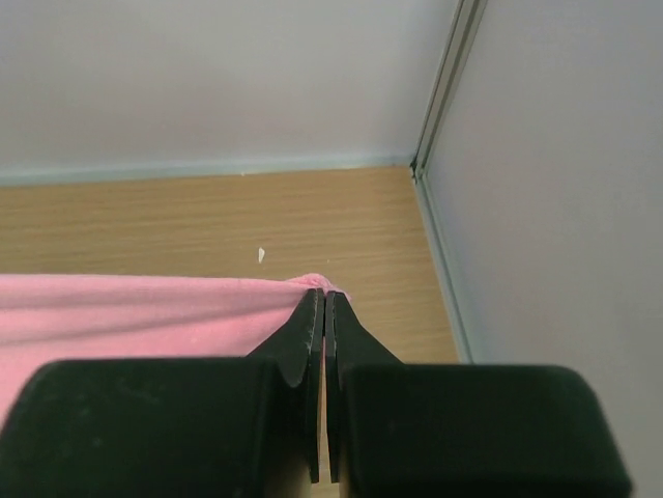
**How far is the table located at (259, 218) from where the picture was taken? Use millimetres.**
751

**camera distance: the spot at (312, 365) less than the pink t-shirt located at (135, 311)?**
yep

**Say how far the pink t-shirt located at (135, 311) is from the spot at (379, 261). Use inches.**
21.0

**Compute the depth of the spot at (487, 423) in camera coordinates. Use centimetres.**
3.2

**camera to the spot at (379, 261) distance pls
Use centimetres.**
71.1

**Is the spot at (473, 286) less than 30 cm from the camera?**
nope

